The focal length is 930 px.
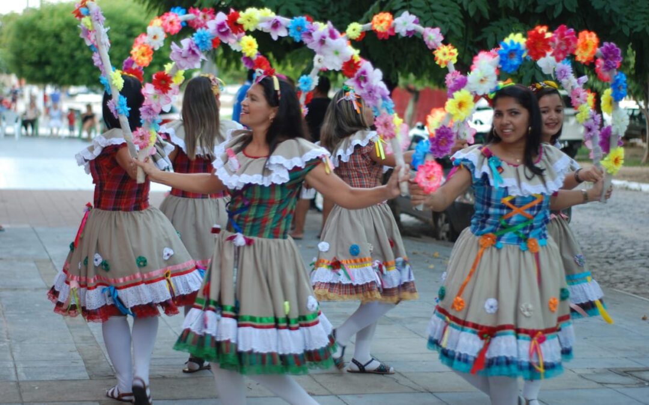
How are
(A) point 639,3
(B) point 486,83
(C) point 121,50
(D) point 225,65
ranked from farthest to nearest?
1. (C) point 121,50
2. (D) point 225,65
3. (A) point 639,3
4. (B) point 486,83

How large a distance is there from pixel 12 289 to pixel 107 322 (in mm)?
3463

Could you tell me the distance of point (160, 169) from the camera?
5.36m

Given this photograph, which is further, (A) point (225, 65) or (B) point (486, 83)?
(A) point (225, 65)

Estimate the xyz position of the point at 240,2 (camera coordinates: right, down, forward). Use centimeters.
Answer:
(-97, -230, 1063)

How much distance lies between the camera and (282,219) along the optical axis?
4480 millimetres

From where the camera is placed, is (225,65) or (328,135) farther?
(225,65)

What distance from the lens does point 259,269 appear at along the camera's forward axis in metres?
4.36

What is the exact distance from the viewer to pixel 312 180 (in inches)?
174

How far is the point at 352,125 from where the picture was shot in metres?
6.39

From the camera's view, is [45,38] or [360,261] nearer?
[360,261]

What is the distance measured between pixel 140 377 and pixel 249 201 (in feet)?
4.43

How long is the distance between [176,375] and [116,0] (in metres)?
38.0

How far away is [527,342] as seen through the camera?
176 inches

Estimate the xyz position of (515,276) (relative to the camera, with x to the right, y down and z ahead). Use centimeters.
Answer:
(94, 37, 457)

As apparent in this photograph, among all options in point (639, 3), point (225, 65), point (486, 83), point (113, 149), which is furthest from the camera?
point (225, 65)

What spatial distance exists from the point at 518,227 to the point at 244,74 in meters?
32.3

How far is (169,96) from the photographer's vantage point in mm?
5035

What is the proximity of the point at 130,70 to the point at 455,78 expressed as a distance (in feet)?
6.30

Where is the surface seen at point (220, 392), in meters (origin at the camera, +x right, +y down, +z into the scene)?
(-0.49, 0.89, 4.36)

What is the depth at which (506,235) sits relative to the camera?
15.2 ft

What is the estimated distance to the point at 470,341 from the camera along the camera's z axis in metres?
4.50

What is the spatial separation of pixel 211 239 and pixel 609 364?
2.90 m
